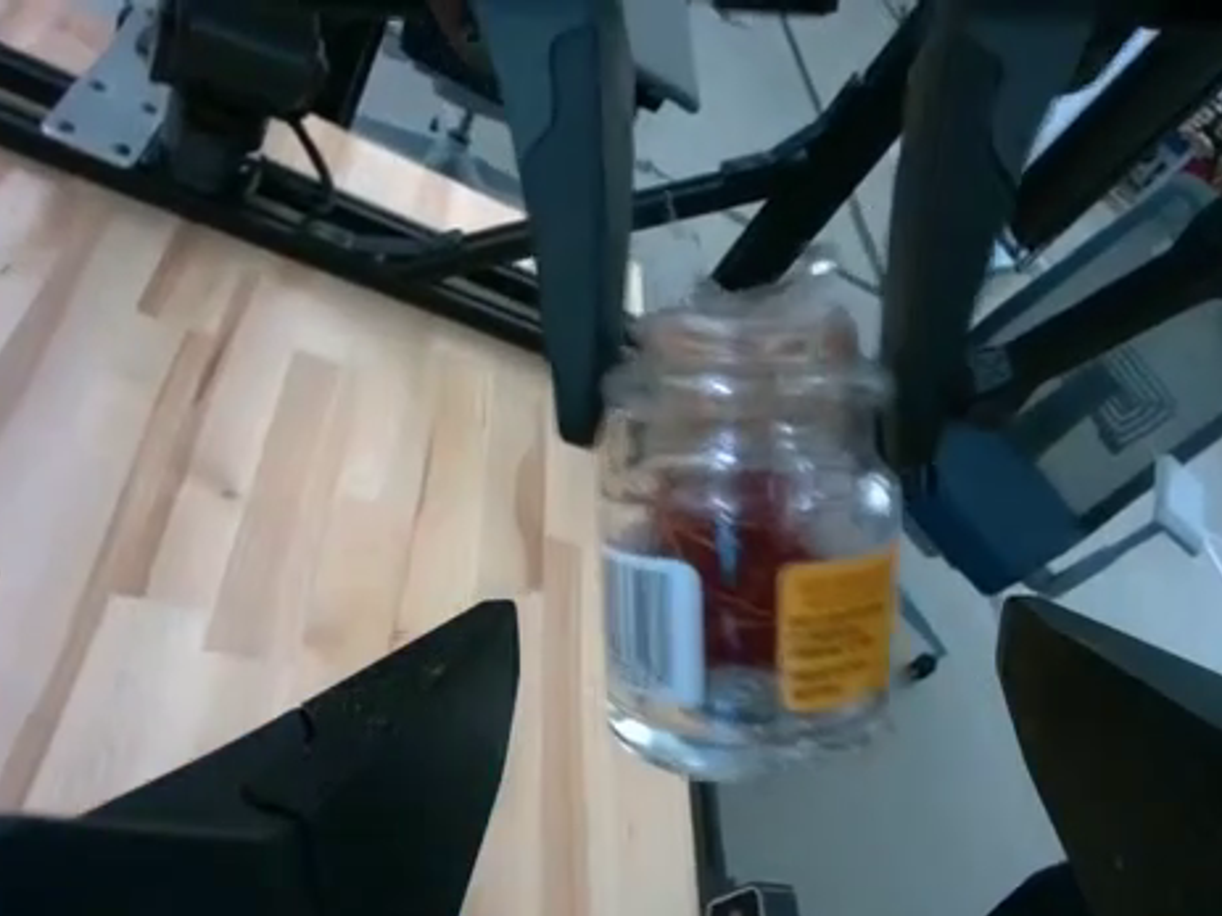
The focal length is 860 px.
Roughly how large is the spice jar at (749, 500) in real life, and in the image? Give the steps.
Physical span ≈ 6.3 cm
Opposite edges: (744, 295), (756, 770)
Span in pixels = √((756 - 744)² + (770 - 295)²) = 475 px
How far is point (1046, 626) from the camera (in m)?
0.10
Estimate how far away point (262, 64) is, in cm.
48.1
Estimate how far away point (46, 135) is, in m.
0.51
